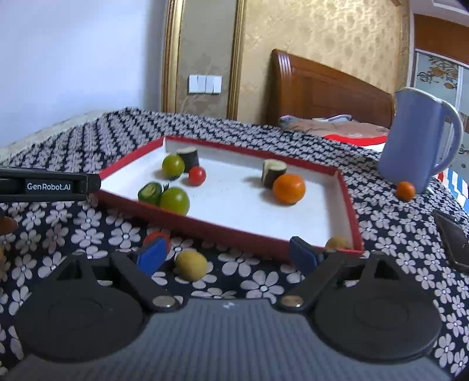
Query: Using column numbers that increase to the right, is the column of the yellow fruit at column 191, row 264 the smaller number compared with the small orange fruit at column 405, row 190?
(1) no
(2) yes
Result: 2
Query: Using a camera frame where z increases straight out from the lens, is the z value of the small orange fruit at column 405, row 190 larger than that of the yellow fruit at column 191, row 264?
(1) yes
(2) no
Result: 1
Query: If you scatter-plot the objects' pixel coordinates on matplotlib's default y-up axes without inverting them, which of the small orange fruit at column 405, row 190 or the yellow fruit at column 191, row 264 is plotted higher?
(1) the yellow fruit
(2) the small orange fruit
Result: 1
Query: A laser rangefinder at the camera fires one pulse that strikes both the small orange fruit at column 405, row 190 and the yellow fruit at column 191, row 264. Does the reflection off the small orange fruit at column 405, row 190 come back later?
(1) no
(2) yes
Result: 2
